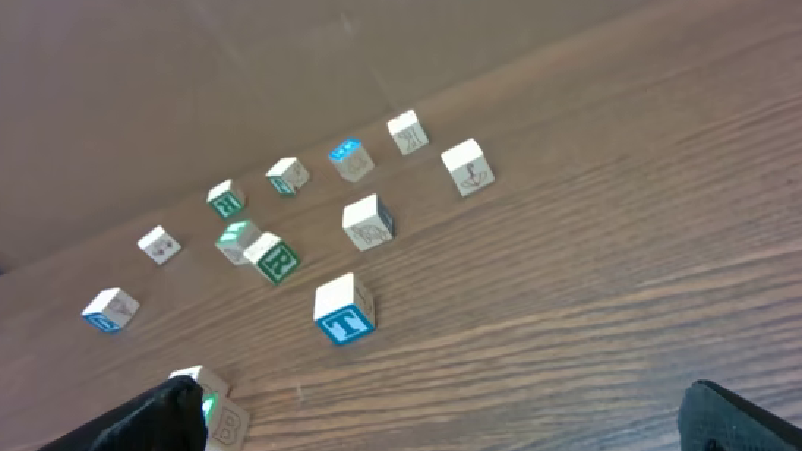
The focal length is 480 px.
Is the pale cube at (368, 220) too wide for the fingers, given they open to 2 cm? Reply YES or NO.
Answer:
YES
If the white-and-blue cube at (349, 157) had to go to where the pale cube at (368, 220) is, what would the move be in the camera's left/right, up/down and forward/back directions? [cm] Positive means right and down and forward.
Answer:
[+3.8, +6.5, -10.4]
